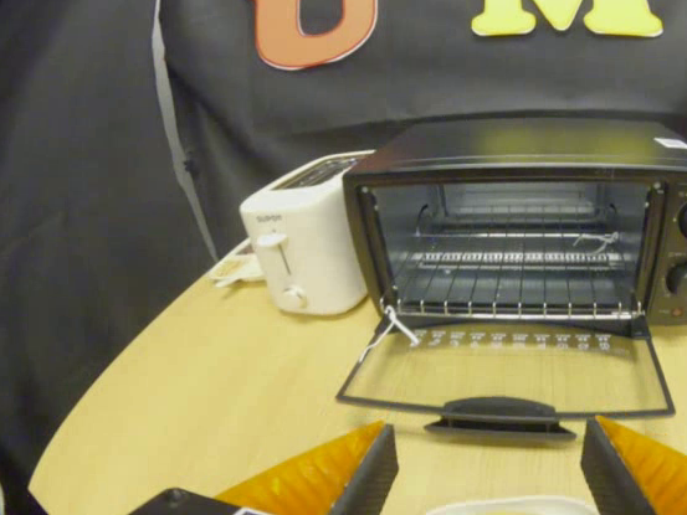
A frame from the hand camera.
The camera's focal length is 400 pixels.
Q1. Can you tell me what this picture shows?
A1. A gripper with orange-padded fingers faces a light wooden table holding an open black toaster oven and a white pop-up toaster, with a dark cloth and colourful letters behind them.

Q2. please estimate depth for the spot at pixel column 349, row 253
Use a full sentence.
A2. From the lens, the spot at pixel column 349, row 253 is about 43.6cm away.

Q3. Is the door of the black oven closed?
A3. No, its door is folded down and open.

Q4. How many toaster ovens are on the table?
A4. Just one.

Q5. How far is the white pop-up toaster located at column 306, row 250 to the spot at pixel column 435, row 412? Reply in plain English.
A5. Straight-line distance, the white pop-up toaster located at column 306, row 250 to the spot at pixel column 435, row 412: 23.1cm.

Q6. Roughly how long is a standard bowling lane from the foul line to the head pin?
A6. It is about 18 metres, or 60 feet.

